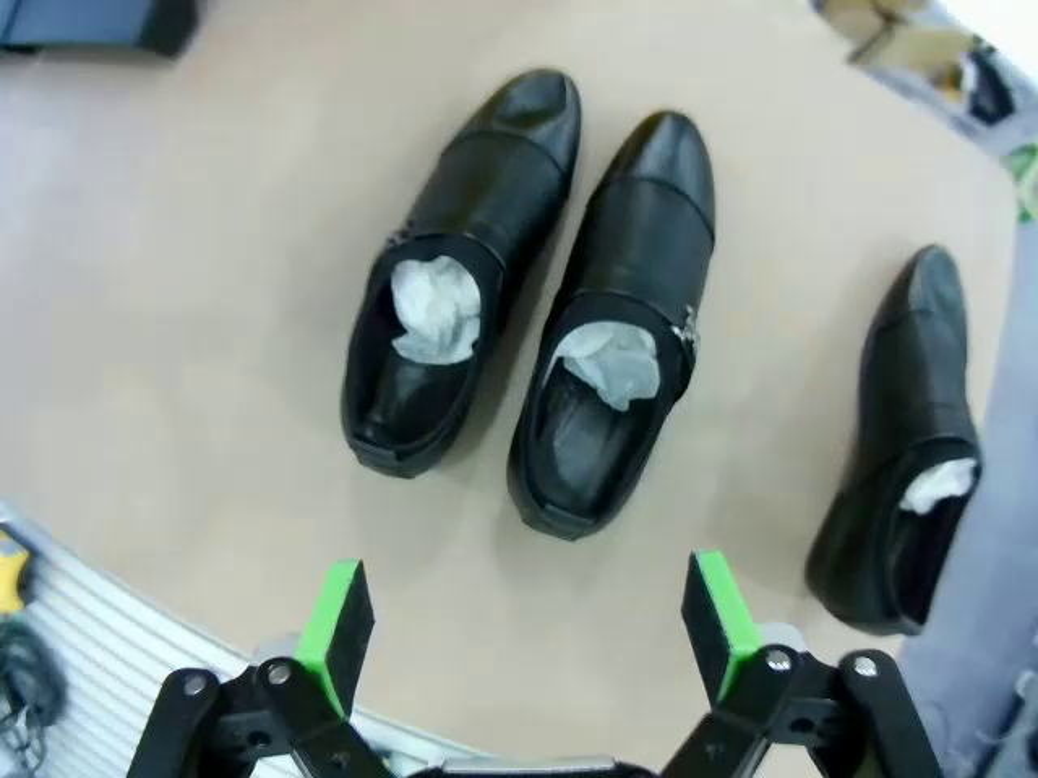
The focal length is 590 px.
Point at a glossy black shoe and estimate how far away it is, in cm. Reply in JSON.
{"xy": [488, 206], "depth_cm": 30.5}
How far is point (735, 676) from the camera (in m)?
0.099
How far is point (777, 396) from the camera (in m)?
0.372
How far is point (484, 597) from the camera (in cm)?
37.4
